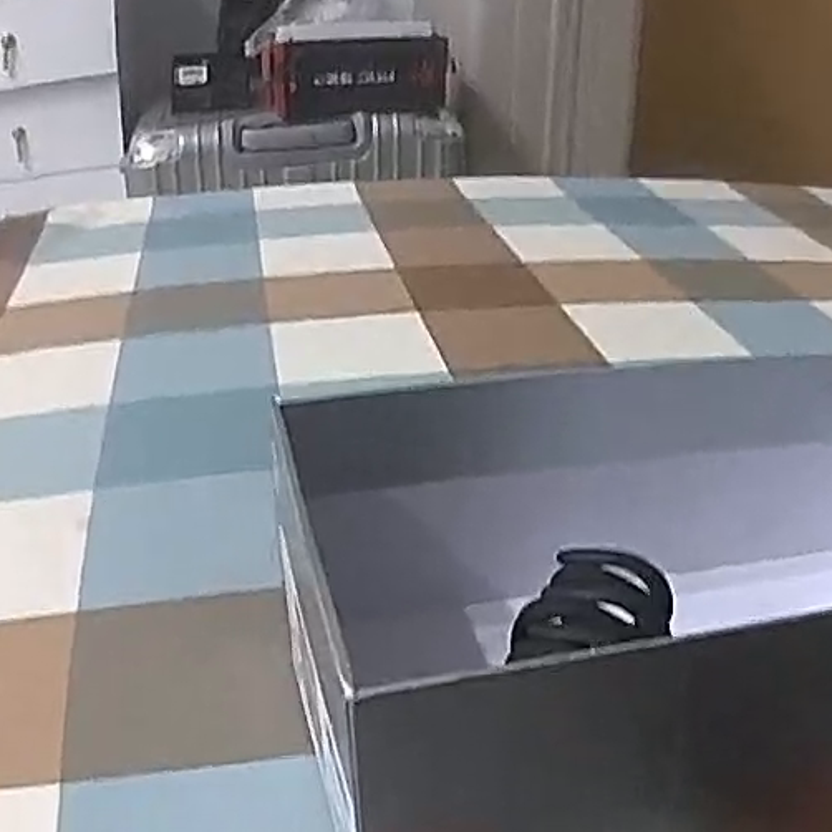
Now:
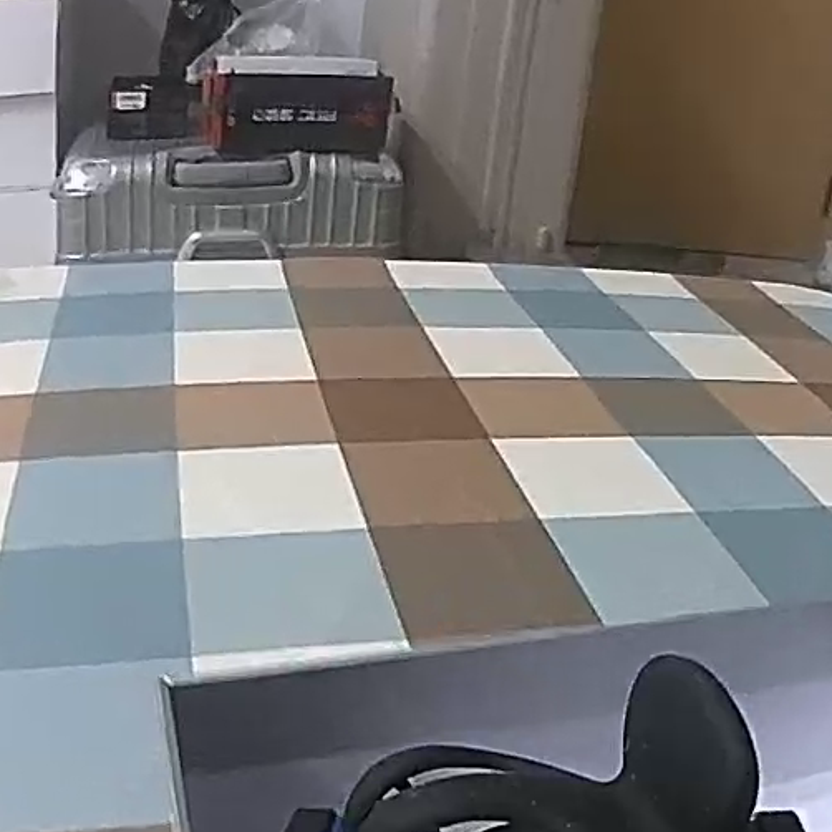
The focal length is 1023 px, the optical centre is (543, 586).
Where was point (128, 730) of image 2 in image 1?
[233, 521]
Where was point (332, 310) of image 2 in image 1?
[405, 217]
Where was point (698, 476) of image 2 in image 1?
[755, 330]
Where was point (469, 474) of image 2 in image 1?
[542, 331]
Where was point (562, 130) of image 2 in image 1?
[616, 82]
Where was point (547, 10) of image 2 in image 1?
out of view
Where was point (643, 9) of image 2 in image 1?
out of view
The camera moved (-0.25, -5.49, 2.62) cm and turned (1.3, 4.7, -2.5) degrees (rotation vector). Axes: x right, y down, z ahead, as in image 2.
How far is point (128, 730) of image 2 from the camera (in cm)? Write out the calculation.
Match in image 1: (233, 521)
Lens distortion: too large to triangulate
Depth by eye ≈ 25.4 cm
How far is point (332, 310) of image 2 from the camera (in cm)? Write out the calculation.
Match in image 1: (405, 217)
Lens distortion: too large to triangulate
Depth by eye ≈ 52.5 cm
